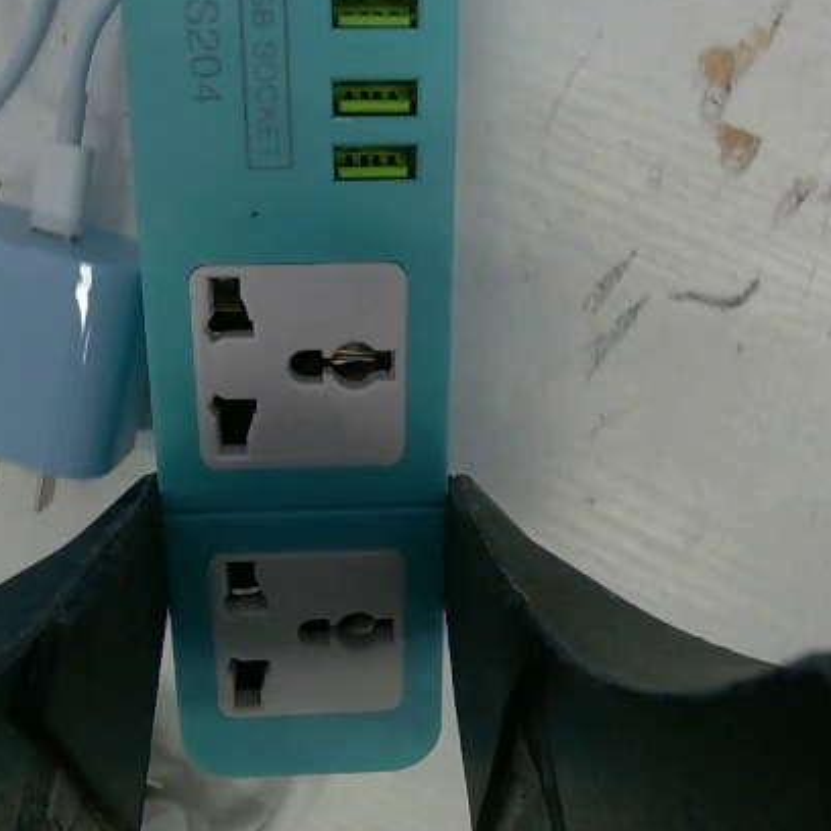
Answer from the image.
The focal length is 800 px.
Prompt: The light-blue square plug doesn't move. Which way, right or left, does the teal plastic power strip need to travel in the image to reach it?
Response: left

Prompt: On screen, is the light-blue square plug positioned down or up compared with the teal plastic power strip?
Response: down

Prompt: Is the gripper's fingertip position short of the teal plastic power strip after moving 3 cm forward? True or false?
Response: False.

